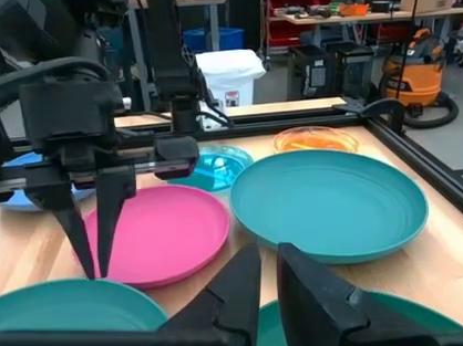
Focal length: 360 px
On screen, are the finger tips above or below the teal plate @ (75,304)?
Above.
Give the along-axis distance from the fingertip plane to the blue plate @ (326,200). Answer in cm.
About 37.8 cm.
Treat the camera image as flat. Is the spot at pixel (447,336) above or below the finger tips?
Below.
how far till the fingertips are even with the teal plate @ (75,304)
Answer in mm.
About 200 mm.
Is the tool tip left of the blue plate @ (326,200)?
Yes.
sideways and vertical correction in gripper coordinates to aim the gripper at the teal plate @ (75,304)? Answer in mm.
165 mm left; 171 mm down.
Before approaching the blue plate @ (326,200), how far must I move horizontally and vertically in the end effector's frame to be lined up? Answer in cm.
12.2 cm right; 12.9 cm down.
